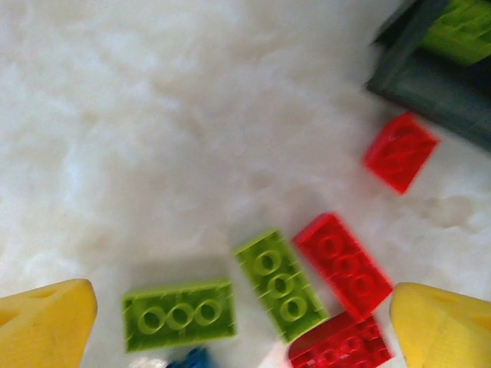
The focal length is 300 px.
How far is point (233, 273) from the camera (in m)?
0.201
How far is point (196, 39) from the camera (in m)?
0.213
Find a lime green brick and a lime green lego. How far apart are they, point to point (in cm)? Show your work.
Lime green brick: at (459, 36), depth ≈ 21.3 cm
Lime green lego: at (281, 287), depth ≈ 18.6 cm
Offset in the image plane ≈ 21.3 cm
Depth offset = 21.3 - 18.6 = 2.7 cm
Total distance = sqrt(offset in the image plane^2 + depth offset^2) = sqrt(21.3^2 + 2.7^2) = 21.5 cm
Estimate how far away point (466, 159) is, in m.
0.232
